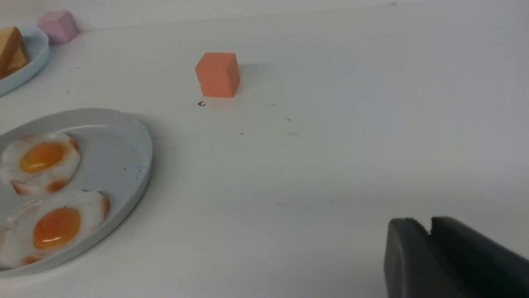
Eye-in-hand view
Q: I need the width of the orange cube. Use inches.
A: 2 inches
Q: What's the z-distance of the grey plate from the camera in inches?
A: 15 inches
